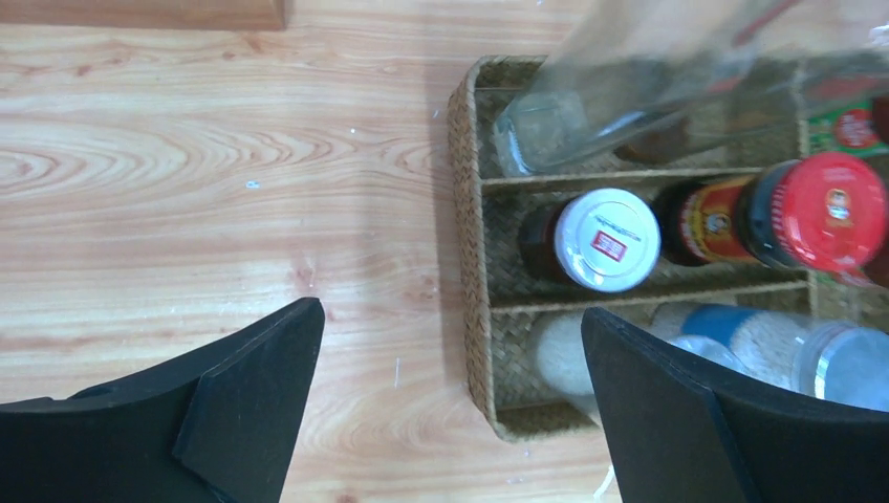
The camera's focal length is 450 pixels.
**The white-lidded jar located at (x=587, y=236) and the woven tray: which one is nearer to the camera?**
white-lidded jar

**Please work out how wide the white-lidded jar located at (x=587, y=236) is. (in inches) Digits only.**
2.3

